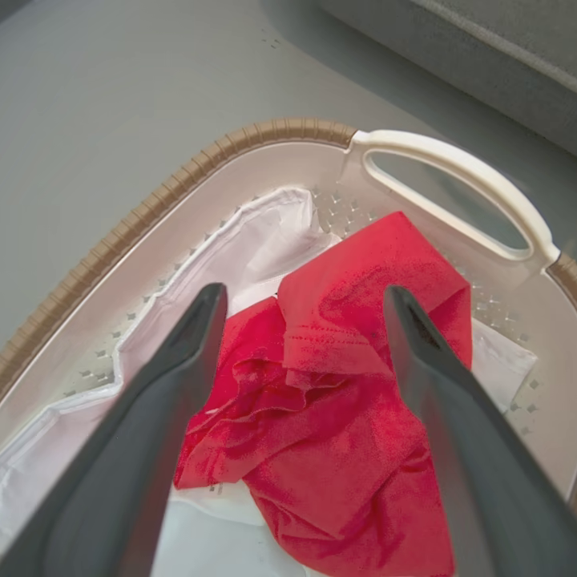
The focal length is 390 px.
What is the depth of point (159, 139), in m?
0.369
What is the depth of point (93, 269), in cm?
17.8
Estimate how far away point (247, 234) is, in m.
0.254
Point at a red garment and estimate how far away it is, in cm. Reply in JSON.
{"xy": [305, 429], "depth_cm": 21.4}
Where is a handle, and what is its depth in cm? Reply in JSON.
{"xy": [409, 145], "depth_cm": 18.7}
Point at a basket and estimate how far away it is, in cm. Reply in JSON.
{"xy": [537, 299], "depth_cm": 20.3}
